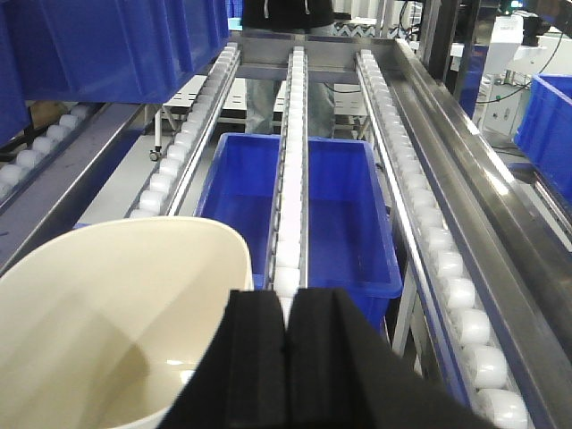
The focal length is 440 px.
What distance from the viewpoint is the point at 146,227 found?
26.4cm

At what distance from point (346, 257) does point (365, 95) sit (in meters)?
0.327

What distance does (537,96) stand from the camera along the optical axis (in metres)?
0.905

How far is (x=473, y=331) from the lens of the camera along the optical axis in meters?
0.338

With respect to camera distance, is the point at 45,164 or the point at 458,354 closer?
the point at 458,354

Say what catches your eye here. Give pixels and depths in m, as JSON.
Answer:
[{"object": "bin", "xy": [117, 313], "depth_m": 0.280}]

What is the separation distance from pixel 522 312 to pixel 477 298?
0.046m

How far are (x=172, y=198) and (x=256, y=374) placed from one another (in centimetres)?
42.4

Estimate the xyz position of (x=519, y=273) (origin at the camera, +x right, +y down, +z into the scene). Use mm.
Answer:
(209, 66, 399)

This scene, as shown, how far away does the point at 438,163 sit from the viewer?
58.4cm

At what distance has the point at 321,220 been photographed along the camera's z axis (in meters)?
1.003

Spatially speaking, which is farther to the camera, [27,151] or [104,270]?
[27,151]

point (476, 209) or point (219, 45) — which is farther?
point (219, 45)

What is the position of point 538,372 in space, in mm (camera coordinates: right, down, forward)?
(194, 132, 342)

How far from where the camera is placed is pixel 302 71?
0.847 m

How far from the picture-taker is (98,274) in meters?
0.262

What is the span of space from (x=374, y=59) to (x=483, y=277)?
0.610 m

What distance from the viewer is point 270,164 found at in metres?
1.054
